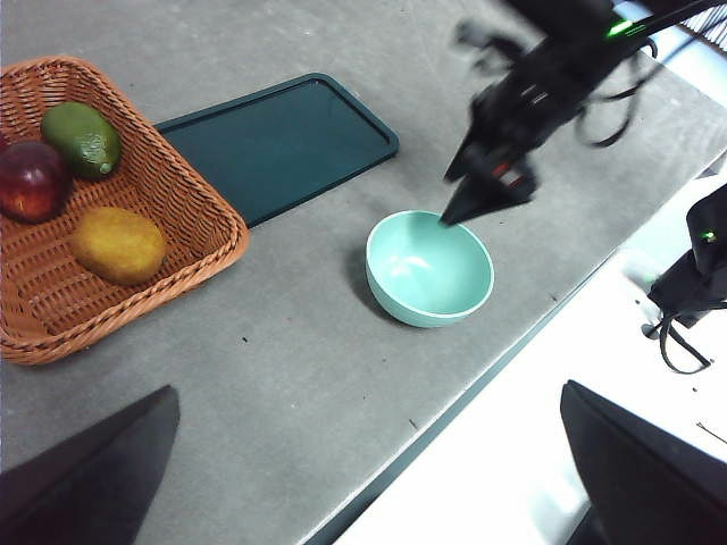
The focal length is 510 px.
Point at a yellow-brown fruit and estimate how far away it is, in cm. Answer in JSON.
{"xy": [117, 243], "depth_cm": 40.2}
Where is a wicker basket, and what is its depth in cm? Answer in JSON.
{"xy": [193, 193], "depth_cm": 44.4}
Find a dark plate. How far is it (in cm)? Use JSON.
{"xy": [278, 143], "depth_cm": 58.3}
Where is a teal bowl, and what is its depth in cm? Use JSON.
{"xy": [429, 266], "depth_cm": 53.1}
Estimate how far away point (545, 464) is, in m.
0.44
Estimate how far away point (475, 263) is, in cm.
50.3
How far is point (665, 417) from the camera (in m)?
0.49
